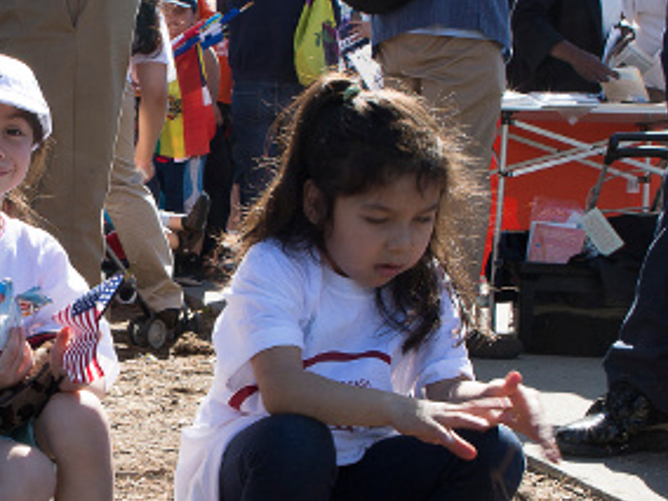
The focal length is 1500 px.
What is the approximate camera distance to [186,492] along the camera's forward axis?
2.77 m

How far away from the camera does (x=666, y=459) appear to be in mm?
3721

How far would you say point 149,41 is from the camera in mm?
6192

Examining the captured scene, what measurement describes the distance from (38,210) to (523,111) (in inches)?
121

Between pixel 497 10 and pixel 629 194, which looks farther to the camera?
pixel 629 194

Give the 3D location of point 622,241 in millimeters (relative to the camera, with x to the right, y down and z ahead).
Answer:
(1075, -39, 5800)

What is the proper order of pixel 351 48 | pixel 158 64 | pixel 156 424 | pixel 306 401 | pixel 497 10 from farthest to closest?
pixel 351 48 > pixel 158 64 > pixel 497 10 > pixel 156 424 > pixel 306 401

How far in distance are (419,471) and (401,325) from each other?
276 mm

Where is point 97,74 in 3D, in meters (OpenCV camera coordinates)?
(-0.64, -0.48, 4.01)

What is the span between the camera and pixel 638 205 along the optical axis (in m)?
7.15

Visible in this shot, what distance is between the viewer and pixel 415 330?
2.78 meters

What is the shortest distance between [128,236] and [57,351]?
302 cm

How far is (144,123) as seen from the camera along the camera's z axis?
6.51 m

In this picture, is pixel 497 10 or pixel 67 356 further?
pixel 497 10

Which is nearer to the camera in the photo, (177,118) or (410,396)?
(410,396)

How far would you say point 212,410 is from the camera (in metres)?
2.74

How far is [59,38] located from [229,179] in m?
6.47

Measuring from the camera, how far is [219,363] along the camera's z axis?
2.71 m

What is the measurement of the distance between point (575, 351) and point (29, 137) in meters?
3.38

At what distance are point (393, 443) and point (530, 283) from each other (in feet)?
10.6

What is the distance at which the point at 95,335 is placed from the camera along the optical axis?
2.59m

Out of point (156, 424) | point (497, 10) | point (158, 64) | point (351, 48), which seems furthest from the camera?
point (351, 48)

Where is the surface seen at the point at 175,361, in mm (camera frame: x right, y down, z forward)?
(-579, 402, 5478)
